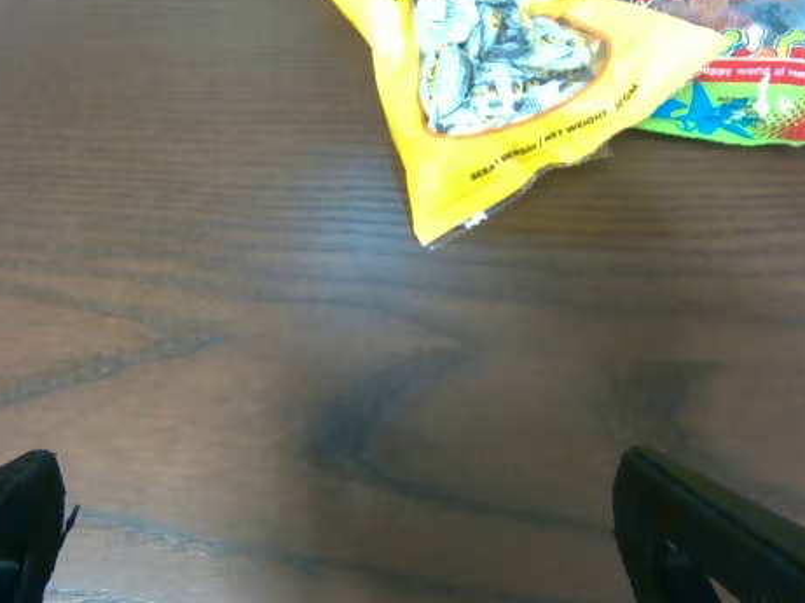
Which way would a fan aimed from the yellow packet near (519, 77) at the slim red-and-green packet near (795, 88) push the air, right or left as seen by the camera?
right
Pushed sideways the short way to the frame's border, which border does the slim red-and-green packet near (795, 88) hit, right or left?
right
